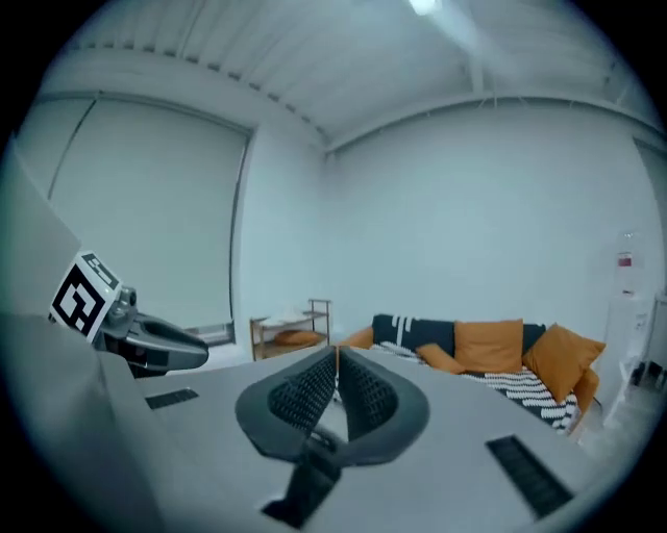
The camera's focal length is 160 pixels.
Query: Please tell me the depth of the point at [444, 208] as seen from the camera. Measure in meters.
Result: 1.44
Query: What is the distance between the point at [336, 275] and the point at [444, 208], measured point to point, in meters?
Result: 1.60
Query: What's the depth to the point at [336, 275], in meters?
Result: 2.27
Query: Guess how far the point at [341, 233] is from the lens. Measure in meters.
Result: 2.26
Query: From the camera, how far is the point at [247, 147], in meters?
Result: 1.57
Query: How far is the point at [403, 281] from where the picture was taken, in meters?
Result: 1.69
Query: What's the 3D distance the point at [403, 281] to the point at [297, 160], in meters?
Result: 2.11
Query: What's the range from the camera to the point at [257, 319], in meters?
Result: 1.47
